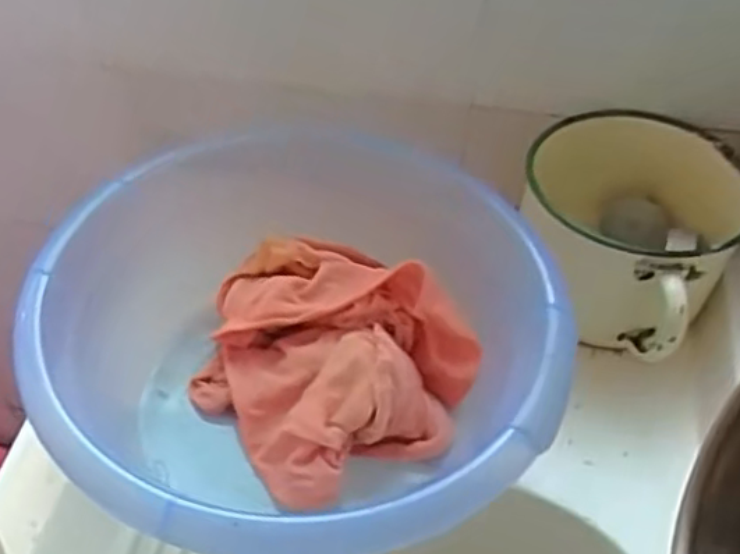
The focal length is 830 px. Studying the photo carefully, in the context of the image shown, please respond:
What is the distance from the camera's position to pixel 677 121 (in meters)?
0.621

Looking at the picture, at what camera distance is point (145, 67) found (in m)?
0.683

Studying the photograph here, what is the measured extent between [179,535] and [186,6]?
1.357ft

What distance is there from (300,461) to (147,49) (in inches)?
14.64

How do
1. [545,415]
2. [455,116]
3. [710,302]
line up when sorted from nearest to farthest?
[545,415], [710,302], [455,116]

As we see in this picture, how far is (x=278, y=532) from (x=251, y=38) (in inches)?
15.84

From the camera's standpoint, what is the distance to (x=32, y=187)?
0.801 meters

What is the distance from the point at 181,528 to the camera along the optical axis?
370 millimetres

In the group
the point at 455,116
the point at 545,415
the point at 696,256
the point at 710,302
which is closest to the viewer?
the point at 545,415

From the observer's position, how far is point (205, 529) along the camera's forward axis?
1.211ft

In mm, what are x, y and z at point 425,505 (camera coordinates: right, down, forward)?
(26, 108, 386)

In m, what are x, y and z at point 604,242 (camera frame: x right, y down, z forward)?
(0.143, -0.020, 0.531)

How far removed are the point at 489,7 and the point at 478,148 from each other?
0.373 ft

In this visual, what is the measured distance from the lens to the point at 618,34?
59.7cm

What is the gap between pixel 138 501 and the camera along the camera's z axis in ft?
1.228

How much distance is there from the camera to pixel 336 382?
50.0 centimetres

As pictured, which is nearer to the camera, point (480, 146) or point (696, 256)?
point (696, 256)

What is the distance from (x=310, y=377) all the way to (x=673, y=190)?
31.2 cm

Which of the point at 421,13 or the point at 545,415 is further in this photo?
the point at 421,13

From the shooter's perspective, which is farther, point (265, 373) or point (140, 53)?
point (140, 53)

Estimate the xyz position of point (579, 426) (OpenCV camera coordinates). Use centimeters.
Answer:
(13.8, 10.1, 55.9)

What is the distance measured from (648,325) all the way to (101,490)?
373mm

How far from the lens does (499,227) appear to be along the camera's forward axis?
53.7 cm
